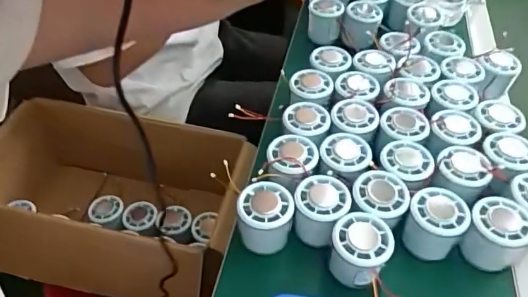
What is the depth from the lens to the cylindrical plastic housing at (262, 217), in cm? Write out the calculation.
Opposite edges: (265, 181), (265, 255)
Actual size across the line of sight: about 7.8 cm
Apparent size = 255 - 181 = 74 px
Focal length: about 450 px
Depth = focal length * actual size / apparent size = 450 * 7.8 / 74 = 47.4 cm
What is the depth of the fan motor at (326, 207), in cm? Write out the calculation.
Opposite edges: (322, 174), (322, 247)
Actual size across the line of sight: about 7.7 cm
Apparent size = 247 - 174 = 73 px
Depth = focal length * actual size / apparent size = 450 * 7.7 / 73 = 47.5 cm
